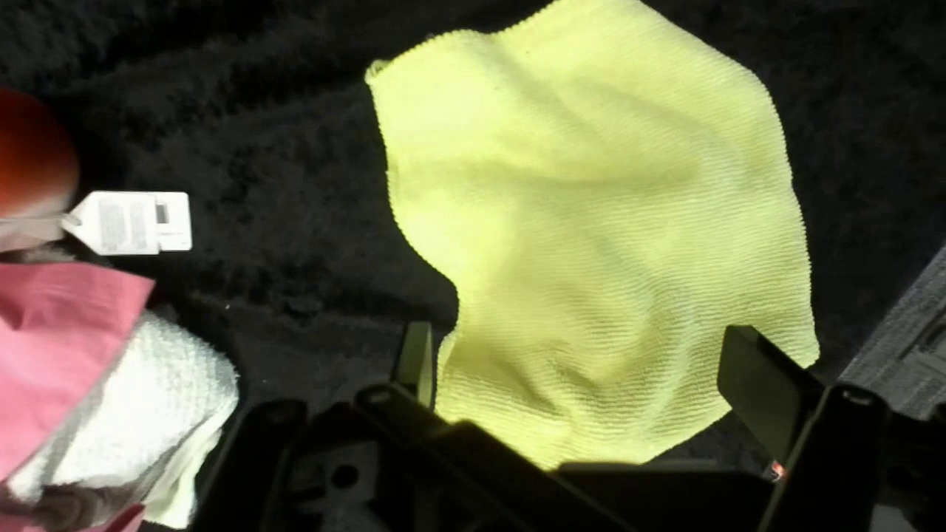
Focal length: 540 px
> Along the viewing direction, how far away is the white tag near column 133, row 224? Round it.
27 cm.
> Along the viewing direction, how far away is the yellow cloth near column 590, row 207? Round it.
21 cm.
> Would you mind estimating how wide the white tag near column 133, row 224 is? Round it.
3 cm or so.
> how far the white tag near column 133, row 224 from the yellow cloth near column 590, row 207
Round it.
They're about 22 cm apart.
